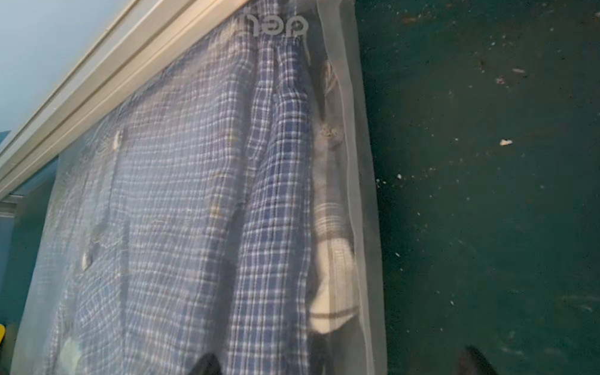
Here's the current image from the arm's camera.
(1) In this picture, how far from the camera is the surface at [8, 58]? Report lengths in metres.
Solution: 0.361m
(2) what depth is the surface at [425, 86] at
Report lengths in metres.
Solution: 0.185m
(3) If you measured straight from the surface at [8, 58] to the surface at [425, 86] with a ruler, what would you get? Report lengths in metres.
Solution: 0.365m
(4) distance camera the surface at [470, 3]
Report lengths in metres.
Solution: 0.175m
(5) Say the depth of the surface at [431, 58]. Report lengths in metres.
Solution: 0.185m
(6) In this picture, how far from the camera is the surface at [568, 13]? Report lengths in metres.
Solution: 0.146m
